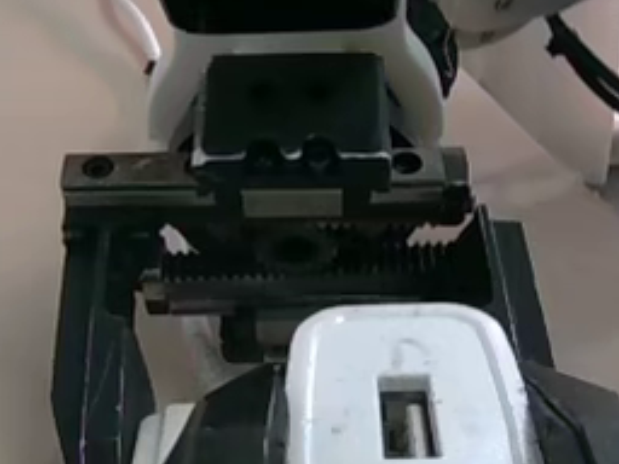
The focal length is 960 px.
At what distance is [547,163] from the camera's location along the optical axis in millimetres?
332

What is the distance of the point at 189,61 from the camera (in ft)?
0.61

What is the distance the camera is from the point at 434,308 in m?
0.10

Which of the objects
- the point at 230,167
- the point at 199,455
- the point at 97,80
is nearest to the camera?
the point at 199,455

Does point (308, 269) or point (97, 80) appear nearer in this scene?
point (308, 269)

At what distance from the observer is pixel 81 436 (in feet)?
0.51

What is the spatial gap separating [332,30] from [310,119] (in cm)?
1.7

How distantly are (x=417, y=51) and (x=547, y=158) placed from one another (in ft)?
0.52

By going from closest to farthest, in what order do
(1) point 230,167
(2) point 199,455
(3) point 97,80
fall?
(2) point 199,455 < (1) point 230,167 < (3) point 97,80

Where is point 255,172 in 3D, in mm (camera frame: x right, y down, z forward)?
(-10, -10, 172)

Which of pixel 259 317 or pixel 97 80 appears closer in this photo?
pixel 259 317

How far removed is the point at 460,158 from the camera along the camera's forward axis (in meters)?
0.19

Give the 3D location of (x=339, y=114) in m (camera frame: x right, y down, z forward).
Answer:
(0.005, -0.021, 0.176)

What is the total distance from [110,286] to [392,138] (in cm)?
6.2

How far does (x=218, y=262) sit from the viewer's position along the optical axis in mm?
189

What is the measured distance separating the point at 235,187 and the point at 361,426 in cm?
9.3

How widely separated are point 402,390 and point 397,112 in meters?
0.11

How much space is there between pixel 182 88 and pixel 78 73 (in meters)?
0.25

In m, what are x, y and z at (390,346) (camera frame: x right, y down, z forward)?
(0.008, 0.012, 0.096)

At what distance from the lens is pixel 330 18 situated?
17.1 cm

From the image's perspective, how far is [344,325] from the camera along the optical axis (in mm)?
100

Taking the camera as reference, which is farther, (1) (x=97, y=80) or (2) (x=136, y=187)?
(1) (x=97, y=80)

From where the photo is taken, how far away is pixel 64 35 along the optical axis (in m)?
0.48
